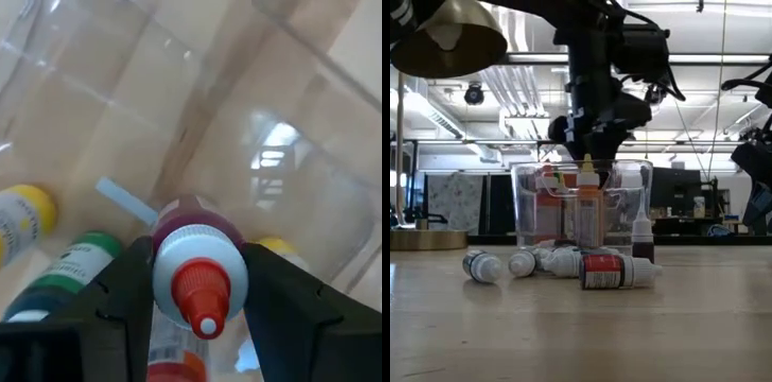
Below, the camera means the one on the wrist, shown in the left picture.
distance camera to the point at (231, 202) (centimetres): 20
the red cap @ (198, 278) depth estimate (centimetres): 9
camera-to-point at (261, 228) distance (centimetres): 21
further back: the point at (242, 298) or the point at (48, 30): point at (48, 30)
the point at (266, 228) distance from lens (centimetres): 21
